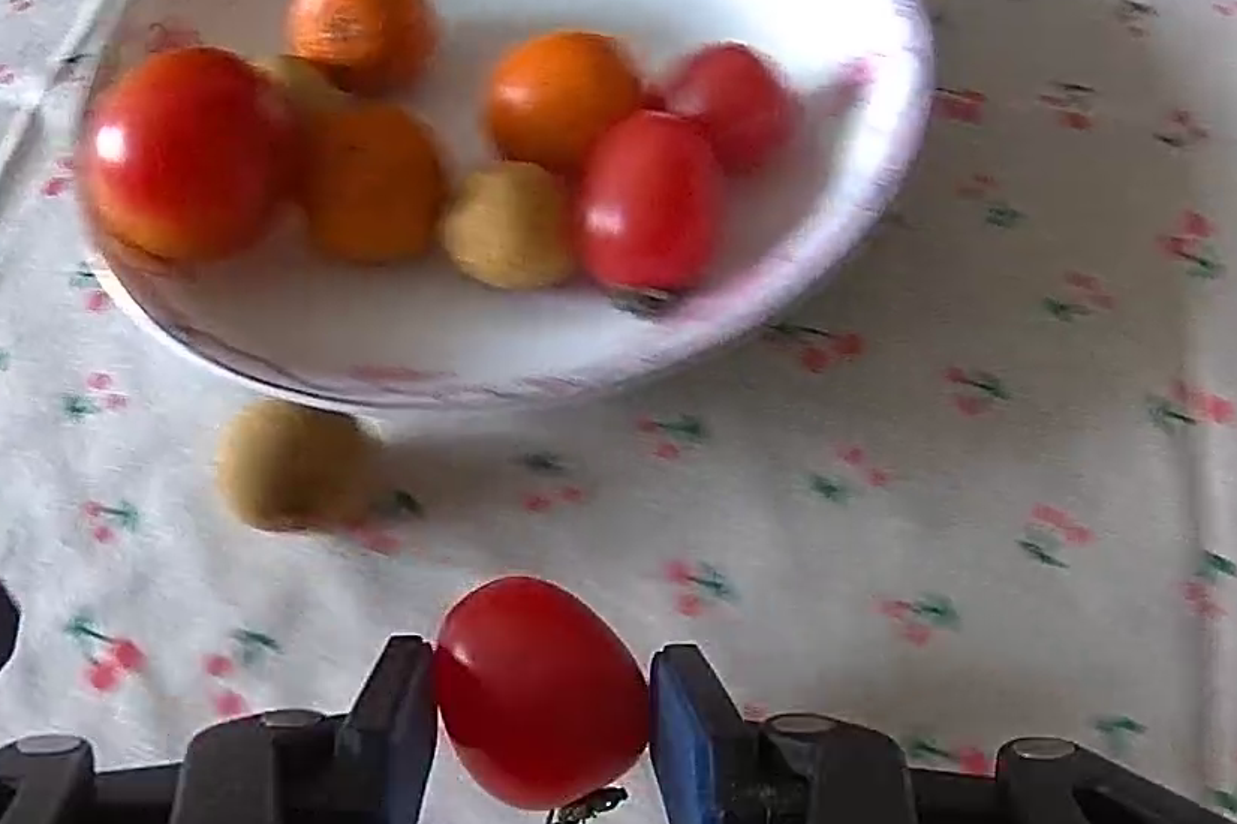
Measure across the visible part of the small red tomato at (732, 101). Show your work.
True span ≈ 2.6 cm
Endpoints: (689, 58), (780, 149)
Span in the image = √((780 - 689)² + (149 - 58)²) = 129 px
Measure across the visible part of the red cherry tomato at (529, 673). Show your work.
True span ≈ 3.0 cm
Endpoints: (484, 584), (588, 791)
Span in the image = √((588 - 484)² + (791 - 584)²) = 232 px
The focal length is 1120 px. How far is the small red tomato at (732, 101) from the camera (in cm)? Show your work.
Distance = focal length · true span / span in the image = 1120 · 2.6 / 129 = 22.6 cm
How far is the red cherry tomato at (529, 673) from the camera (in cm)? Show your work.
Distance = focal length · true span / span in the image = 1120 · 3.0 / 232 = 14.5 cm
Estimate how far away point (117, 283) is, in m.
0.203
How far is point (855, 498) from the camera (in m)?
0.204
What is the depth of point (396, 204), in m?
0.217
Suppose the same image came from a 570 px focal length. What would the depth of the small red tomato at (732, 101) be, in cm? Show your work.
Distance = focal length · true span / span in the image = 570 · 2.6 / 129 = 11.5 cm
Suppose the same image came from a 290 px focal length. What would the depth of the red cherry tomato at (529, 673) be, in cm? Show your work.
Distance = focal length · true span / span in the image = 290 · 3.0 / 232 = 3.8 cm
